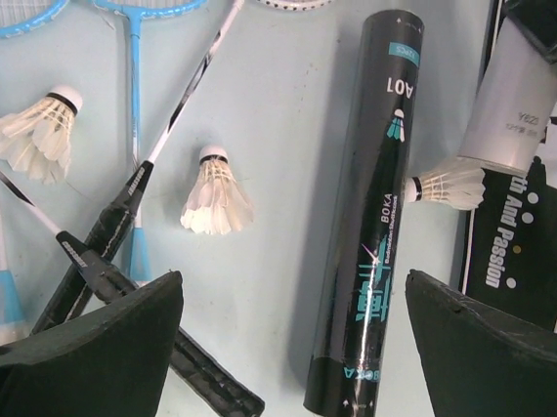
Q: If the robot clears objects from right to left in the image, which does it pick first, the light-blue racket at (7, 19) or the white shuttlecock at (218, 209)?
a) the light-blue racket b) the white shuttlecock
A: b
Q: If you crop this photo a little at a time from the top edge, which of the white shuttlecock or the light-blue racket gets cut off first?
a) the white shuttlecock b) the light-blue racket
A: b
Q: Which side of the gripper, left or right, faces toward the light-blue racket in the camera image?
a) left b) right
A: a
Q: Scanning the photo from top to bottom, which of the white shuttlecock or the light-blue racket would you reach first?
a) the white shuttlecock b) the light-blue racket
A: b
